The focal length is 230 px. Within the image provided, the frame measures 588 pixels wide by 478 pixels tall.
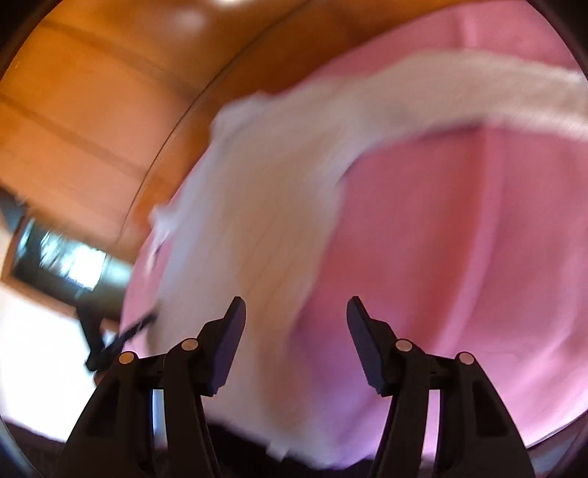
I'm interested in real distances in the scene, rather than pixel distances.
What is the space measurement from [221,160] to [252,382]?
41.0 cm

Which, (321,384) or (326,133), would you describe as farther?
(326,133)

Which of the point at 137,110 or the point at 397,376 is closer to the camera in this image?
the point at 397,376

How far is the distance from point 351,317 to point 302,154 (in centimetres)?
20.2

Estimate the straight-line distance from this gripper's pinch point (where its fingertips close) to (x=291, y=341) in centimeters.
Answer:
5.5

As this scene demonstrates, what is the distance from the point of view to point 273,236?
0.761ft

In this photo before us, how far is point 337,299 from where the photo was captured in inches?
6.25

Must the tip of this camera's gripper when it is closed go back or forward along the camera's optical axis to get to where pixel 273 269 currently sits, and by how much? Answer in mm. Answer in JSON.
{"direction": "forward", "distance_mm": 85}

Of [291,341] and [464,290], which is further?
[291,341]

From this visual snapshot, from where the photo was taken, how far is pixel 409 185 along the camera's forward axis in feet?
0.489

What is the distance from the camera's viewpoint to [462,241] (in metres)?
0.111

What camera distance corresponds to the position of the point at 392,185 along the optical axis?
16.0cm

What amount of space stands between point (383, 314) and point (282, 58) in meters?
0.552

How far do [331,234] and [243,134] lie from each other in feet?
1.051

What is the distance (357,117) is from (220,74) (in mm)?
431

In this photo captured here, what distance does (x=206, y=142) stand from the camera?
1.982 feet

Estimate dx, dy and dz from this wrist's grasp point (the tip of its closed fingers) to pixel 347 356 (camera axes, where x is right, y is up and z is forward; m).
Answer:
(0.035, -0.035, 0.007)

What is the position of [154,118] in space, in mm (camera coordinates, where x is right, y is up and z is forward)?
(-410, 384, 498)

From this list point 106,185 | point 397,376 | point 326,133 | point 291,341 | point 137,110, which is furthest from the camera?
point 106,185

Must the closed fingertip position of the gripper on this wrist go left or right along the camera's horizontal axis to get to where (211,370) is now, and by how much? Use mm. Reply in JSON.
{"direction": "left", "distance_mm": 31}

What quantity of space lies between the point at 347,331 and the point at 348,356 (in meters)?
0.017

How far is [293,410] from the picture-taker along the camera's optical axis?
0.470ft

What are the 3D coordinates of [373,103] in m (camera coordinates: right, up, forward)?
(0.088, 0.161, 0.203)

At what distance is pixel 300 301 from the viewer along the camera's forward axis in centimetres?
18.0

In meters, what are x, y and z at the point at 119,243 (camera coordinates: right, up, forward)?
(-1.086, 0.032, 1.120)

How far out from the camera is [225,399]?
0.188m

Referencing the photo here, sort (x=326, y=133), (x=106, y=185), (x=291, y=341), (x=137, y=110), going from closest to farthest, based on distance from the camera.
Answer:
(x=291, y=341), (x=326, y=133), (x=137, y=110), (x=106, y=185)
